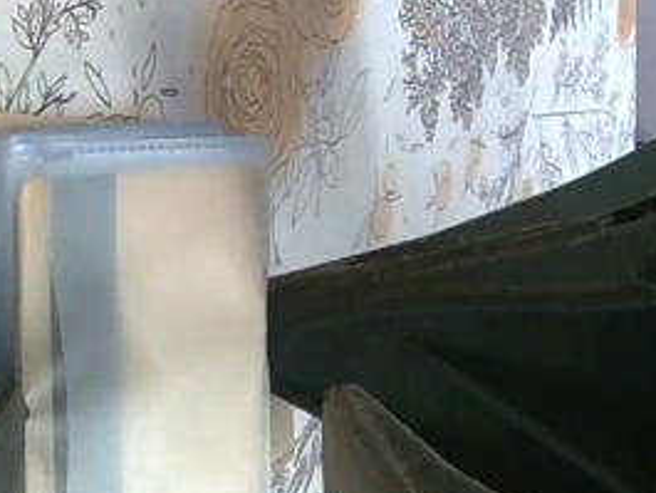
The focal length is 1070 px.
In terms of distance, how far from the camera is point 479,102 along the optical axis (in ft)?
1.134

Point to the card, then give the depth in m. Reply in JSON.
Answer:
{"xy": [176, 281], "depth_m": 0.169}

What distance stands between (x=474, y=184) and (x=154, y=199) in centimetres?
20.2

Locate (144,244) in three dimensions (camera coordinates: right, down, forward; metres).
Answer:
(-0.029, 0.000, 0.163)

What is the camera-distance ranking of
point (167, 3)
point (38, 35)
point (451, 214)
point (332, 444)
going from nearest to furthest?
point (332, 444)
point (38, 35)
point (167, 3)
point (451, 214)

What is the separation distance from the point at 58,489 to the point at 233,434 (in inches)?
1.52

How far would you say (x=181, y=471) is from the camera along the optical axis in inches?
6.87

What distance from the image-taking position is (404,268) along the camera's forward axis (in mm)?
190

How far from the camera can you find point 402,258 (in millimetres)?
193

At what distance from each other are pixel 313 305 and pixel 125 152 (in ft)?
0.161

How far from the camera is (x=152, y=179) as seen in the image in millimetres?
163

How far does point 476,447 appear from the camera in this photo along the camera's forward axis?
0.196 m

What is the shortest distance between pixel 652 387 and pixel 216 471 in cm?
7.5

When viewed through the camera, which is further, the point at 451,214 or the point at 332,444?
the point at 451,214

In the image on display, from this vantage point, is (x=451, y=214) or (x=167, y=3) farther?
(x=451, y=214)

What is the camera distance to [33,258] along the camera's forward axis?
14.6cm

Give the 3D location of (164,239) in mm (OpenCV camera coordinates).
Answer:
(-26, -1, 166)

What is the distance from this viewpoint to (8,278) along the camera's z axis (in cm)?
14.5
